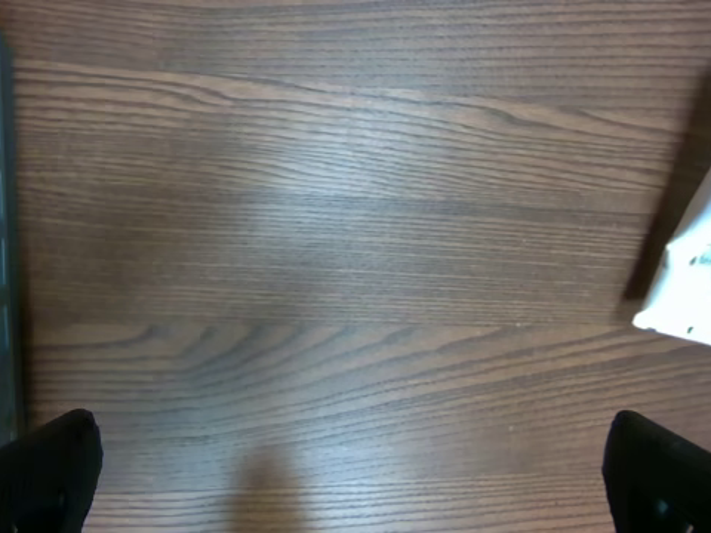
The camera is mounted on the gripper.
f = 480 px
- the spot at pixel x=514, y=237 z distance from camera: 0.36 m
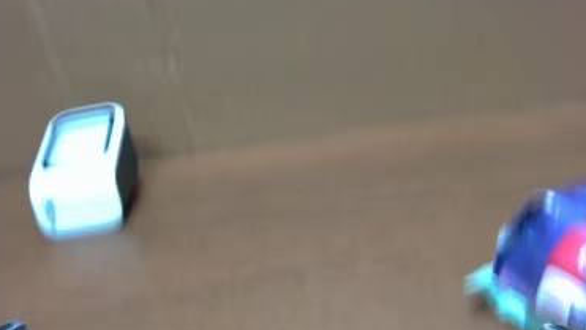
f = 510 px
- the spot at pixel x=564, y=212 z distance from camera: 0.24 m
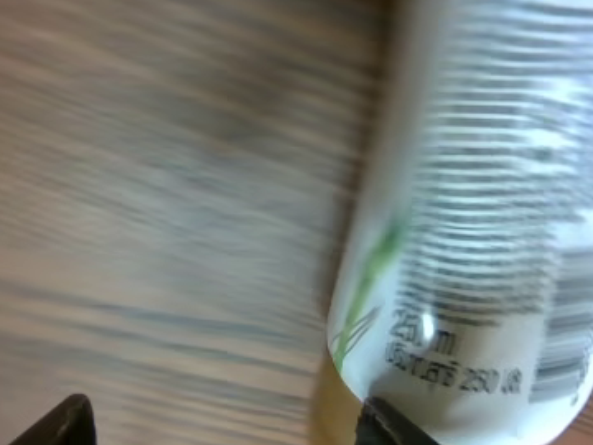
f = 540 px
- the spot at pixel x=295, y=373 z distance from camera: 0.15 m
